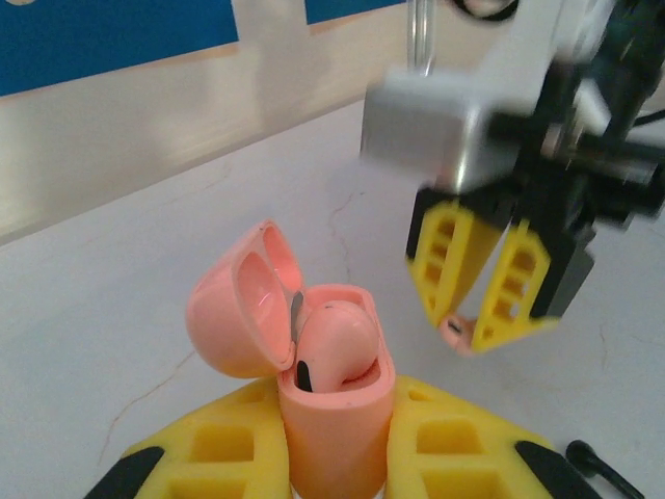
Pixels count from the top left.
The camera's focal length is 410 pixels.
Let me check the distance from the open pink charging case at pixel [335, 416] to the spot at pixel [455, 247]. Use centimetres. Return JSON.

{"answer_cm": 13.3}

How far does the open pink charging case at pixel [335, 416] lie from the point of view of this shot (centimetres)? Return JSON.

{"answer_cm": 6.4}

Depth to the spot at pixel [123, 153], please. Use centimetres. Return JSON.

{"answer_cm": 49.3}

Tell me if the spot at pixel [416, 413] is beyond 3cm from the camera. Return JSON.

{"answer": true}

Out of the spot at pixel [327, 184] and the spot at pixel [455, 247], which is closer in? Return JSON.

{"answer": "spot at pixel [455, 247]"}

